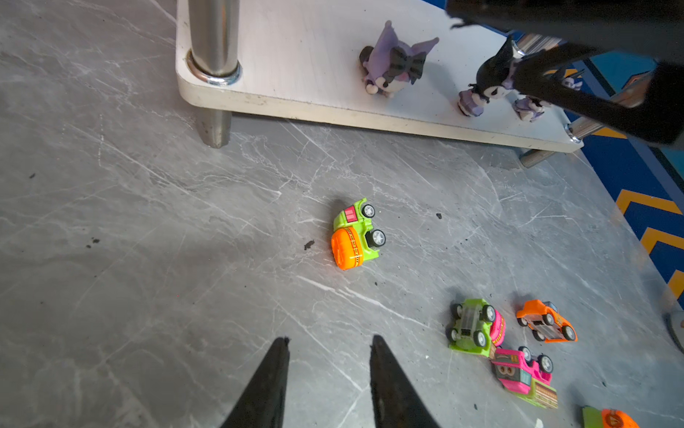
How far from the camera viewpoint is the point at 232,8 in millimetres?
119

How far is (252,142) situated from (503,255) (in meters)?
0.304

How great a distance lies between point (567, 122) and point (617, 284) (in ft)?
0.786

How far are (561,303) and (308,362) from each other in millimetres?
325

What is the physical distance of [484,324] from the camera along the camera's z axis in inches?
8.41

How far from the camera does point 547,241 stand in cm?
35.7

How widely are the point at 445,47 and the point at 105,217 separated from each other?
367mm

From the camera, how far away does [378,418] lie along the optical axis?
0.259 ft

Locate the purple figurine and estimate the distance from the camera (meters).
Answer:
(395, 64), 0.170 meters

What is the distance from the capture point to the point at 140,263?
14.8 centimetres

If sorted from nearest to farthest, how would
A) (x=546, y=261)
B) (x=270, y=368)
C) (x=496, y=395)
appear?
(x=270, y=368) < (x=496, y=395) < (x=546, y=261)

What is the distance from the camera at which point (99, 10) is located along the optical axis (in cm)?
19.6

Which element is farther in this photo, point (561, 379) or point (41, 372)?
point (561, 379)

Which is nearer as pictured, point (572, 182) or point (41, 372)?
point (41, 372)

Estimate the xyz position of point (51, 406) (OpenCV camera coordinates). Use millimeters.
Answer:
(-140, 87, 113)

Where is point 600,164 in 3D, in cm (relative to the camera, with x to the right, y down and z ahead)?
(58.7, -10.5, 59.3)

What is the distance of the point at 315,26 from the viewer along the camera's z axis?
20.6 centimetres

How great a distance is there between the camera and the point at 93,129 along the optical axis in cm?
16.3
